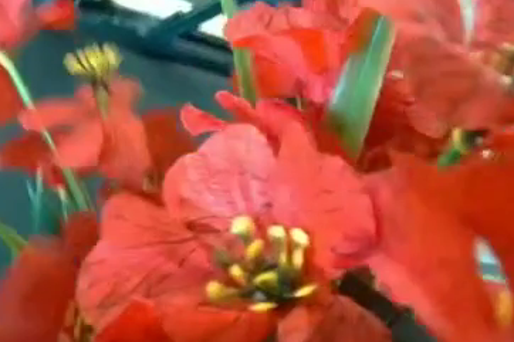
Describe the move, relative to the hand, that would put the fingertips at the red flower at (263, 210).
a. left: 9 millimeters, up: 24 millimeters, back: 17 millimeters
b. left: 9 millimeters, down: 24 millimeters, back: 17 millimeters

a

